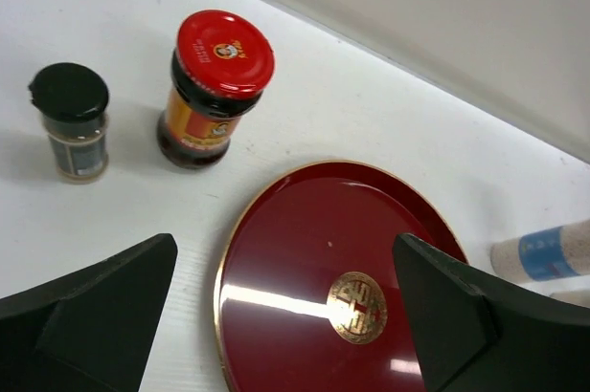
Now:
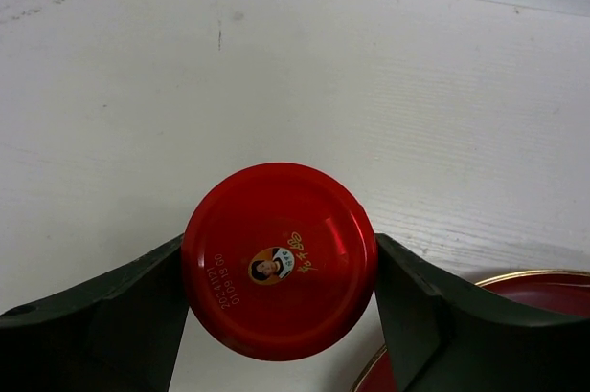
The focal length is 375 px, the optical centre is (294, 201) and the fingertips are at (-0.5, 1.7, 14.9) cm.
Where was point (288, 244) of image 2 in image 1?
[233, 44]
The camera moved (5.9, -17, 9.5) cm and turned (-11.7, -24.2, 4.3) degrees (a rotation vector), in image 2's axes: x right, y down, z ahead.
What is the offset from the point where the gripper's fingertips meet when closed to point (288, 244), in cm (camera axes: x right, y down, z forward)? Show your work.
Same point in image 1: (233, 44)
Lens distortion: small
Corrected for the turn = (233, 44) rotated by (11.7, 24.2, -4.3) degrees = (380, -61)
Parallax in y = -61 − 244 = -305 px
Pixels from centre = -61 − 201 = -262 px
Depth = (focal length × move down − pixels from centre × move ahead) / parallax = (375 × (-17) − (-262) × 9.5) / (-305) = (-6375 − (-2489)) / (-305) = -3886 / (-305) = 12.7 cm
Right of the camera = (x − centre x) × depth / focal length = (288 − 294) × 12.7 / 375 = -0.2 cm
Down from the camera = (y − centre y) × depth / focal length = (244 − 201) × 12.7 / 375 = 1.5 cm
Offset = (right, down, depth) − fingertips = (-0.2, 1.5, 12.7) − (-0.5, 1.7, 14.9) = (0.3, -0.2, -2.2) cm
Between the fingers? maybe
